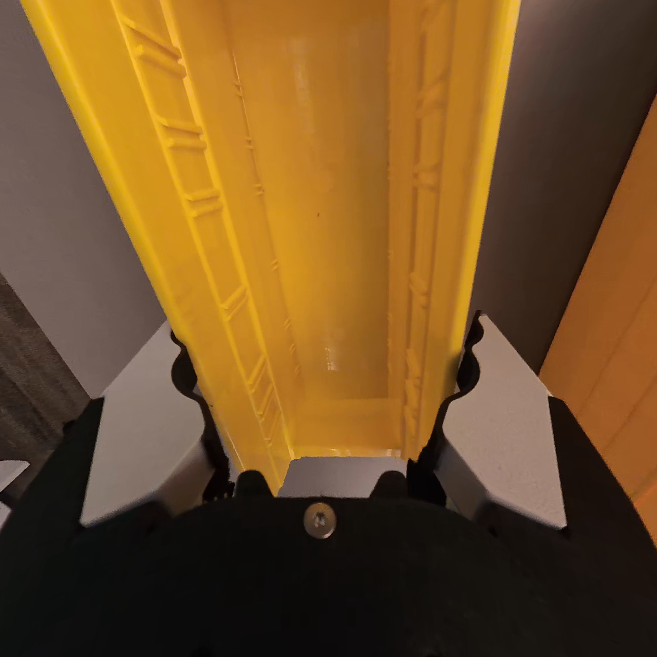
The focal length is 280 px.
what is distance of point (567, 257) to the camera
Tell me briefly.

Close to 0.179 m.

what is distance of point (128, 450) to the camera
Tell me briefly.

Close to 0.066 m.

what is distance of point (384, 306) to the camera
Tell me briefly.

Close to 0.198 m.

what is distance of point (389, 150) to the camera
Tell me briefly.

Close to 0.146 m.

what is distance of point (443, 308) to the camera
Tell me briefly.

Close to 0.105 m.

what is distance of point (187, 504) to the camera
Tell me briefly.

Close to 0.066 m.

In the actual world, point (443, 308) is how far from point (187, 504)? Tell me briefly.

Just about 0.100 m.

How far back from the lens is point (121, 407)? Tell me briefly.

About 0.077 m from the camera.

